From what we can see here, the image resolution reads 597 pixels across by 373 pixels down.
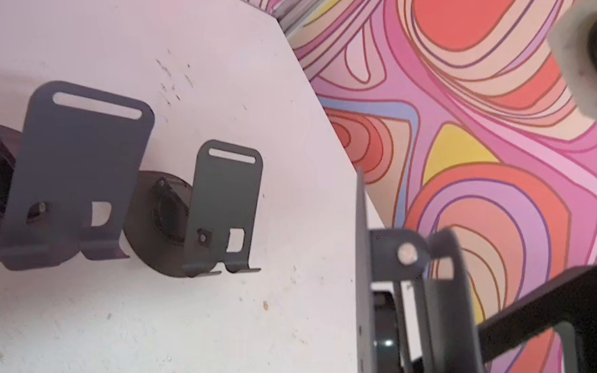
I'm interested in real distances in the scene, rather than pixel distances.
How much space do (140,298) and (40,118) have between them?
0.409 feet

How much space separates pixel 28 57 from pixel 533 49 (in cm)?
56.6

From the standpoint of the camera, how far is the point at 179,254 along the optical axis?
1.111ft

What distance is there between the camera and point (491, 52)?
0.621 meters

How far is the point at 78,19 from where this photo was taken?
0.397 meters

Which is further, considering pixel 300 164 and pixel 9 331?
pixel 300 164

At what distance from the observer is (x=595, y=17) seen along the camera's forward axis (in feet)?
0.382

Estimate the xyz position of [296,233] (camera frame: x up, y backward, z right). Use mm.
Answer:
(-47, -470, 1)

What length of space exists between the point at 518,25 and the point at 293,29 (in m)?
0.361

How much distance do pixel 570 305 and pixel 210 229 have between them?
0.748 ft

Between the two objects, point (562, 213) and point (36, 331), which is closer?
point (36, 331)

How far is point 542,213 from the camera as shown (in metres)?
0.585

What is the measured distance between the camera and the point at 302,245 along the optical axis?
1.533 ft

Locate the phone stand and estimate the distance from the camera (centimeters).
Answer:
(365, 312), 10.1 centimeters

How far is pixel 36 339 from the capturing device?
244 millimetres

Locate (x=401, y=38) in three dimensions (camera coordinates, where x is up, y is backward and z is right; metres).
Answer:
(0.210, -0.696, 0.162)

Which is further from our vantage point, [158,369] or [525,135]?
[525,135]

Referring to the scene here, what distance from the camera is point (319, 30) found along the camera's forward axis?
0.774 metres
